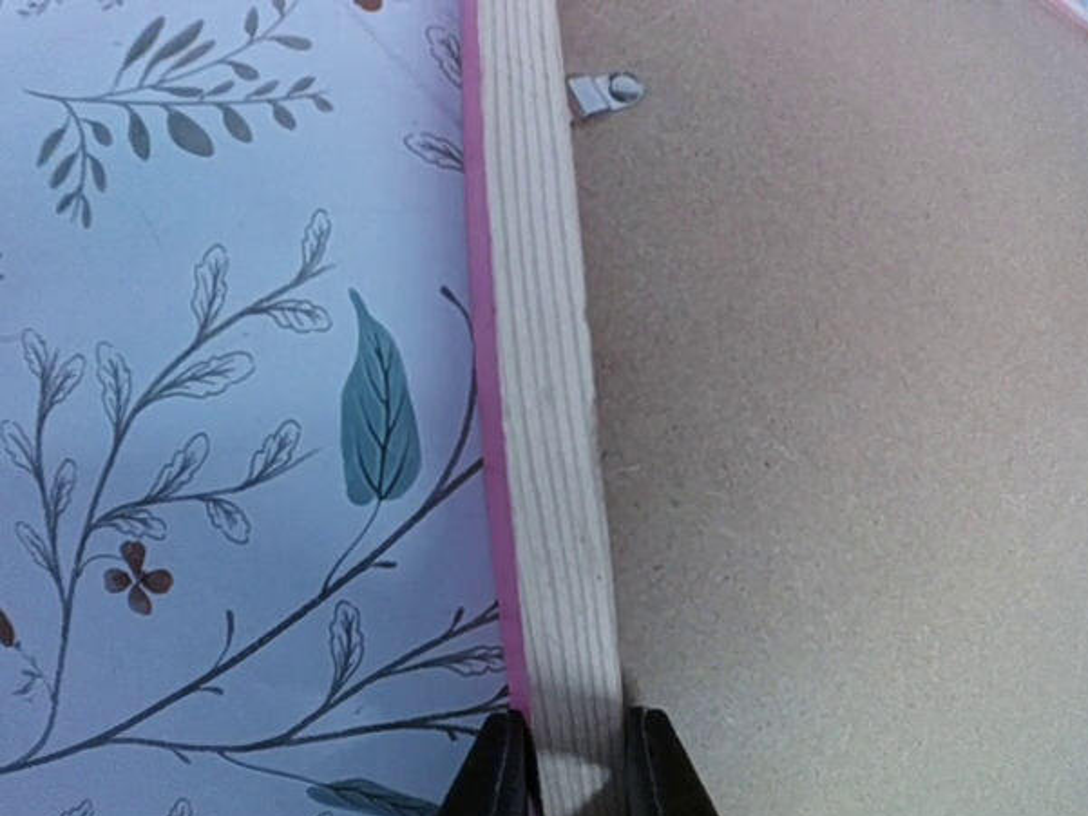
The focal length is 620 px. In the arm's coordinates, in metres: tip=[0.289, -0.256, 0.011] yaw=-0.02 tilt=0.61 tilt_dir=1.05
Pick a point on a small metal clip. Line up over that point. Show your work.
Small metal clip: at (598, 94)
Where the gripper would land: (576, 737)
Offset right in the picture ≈ 0.005 m
Offset up in the picture ≈ 0.113 m
Picture right, in the arm's axes = (cos(yaw), sin(yaw)) = (cos(-0.02), sin(-0.02)) = (1.000, -0.020)
Picture up, in the arm's axes = (-sin(yaw), cos(yaw)) = (0.020, 1.000)
Move = offset right · picture right + offset up · picture up = 0.005 · (1.000, -0.020) + 0.113 · (0.020, 1.000) = (0.007, 0.113) m
Goal = tip + move = (0.289, -0.256) + (0.007, 0.113) = (0.296, -0.143) m
Distance to move = √(0.007² + 0.113²) = 0.113 m
Already lined up (within 0.02 m)? 0.113 ≥ 0.02, so no
